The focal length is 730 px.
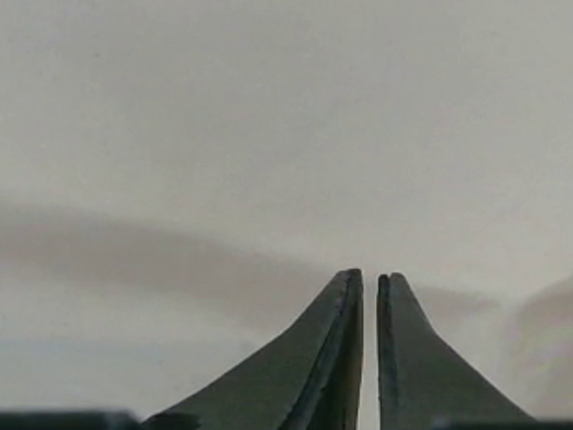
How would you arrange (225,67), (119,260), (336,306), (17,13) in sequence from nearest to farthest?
(336,306) → (17,13) → (225,67) → (119,260)

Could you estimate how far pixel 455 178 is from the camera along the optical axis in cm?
32.7

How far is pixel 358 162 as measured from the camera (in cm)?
31.3

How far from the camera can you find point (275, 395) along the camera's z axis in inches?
3.36

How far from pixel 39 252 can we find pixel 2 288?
2.1 centimetres

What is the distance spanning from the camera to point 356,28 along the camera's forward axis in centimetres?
28.7

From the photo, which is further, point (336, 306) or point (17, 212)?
point (17, 212)

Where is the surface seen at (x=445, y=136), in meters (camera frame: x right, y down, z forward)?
(0.071, -0.035, 0.316)

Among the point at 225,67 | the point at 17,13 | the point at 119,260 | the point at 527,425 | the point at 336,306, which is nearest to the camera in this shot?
the point at 527,425

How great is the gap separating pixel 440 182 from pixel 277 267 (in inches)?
3.25

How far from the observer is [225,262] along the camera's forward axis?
32.1cm

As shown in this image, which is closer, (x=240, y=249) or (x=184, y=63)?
(x=184, y=63)

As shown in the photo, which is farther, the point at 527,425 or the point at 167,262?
the point at 167,262

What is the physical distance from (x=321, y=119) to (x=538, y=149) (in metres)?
0.107

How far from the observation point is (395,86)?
0.301m

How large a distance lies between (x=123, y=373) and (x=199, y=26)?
155 mm

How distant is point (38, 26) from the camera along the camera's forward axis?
0.265 m

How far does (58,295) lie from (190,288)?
52 mm

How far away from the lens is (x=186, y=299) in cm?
32.5

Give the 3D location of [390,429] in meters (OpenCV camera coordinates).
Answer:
(0.011, 0.022, 0.074)

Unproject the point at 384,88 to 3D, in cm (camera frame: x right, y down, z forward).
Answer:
(4.1, -5.3, 30.0)

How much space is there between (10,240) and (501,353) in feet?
0.798

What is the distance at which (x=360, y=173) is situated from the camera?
31.6cm
